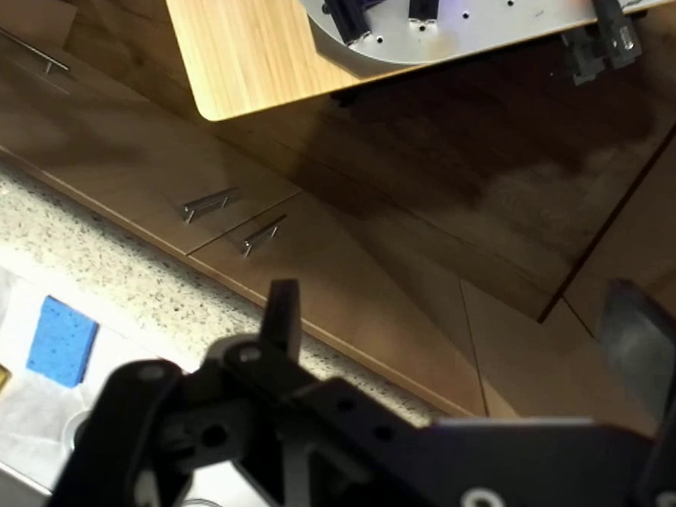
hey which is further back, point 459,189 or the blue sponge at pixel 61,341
Farther: point 459,189
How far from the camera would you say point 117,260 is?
Somewhere near 545 mm.
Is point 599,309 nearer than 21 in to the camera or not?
no
